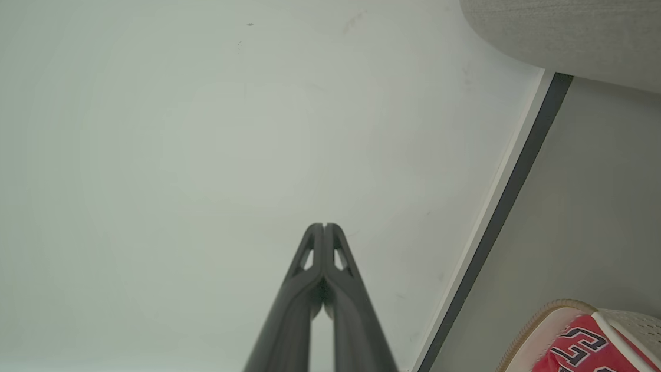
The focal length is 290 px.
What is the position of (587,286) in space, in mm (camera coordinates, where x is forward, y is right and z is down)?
(467, 445, 172)

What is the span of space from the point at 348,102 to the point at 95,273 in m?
0.725

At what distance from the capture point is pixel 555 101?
56.2 cm

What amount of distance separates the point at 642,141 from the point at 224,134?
2.241 feet

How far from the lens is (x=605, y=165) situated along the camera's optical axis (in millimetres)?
469

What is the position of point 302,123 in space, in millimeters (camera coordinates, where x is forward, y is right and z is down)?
(553, -53, -117)

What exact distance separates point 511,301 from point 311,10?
0.722 metres

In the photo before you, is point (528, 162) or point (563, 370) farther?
point (528, 162)

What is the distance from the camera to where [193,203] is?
2.008ft

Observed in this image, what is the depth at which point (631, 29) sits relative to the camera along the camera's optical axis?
17.5cm

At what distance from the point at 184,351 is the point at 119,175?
59.3 centimetres

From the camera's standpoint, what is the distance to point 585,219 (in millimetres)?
490

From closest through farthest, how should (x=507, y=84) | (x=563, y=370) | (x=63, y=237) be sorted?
(x=563, y=370)
(x=507, y=84)
(x=63, y=237)

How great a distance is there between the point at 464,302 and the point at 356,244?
15.68 inches

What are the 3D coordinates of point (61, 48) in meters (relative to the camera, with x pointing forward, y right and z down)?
(0.466, -0.441, -0.227)

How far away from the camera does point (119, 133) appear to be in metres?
0.535

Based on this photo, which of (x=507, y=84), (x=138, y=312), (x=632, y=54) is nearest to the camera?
(x=632, y=54)

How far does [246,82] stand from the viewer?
516 millimetres

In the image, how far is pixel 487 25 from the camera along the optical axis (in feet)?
1.058

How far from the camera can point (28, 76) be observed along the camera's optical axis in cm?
47.7

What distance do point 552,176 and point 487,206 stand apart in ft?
0.453

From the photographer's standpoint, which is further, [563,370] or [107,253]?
[107,253]

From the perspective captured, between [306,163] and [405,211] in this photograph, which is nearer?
[306,163]
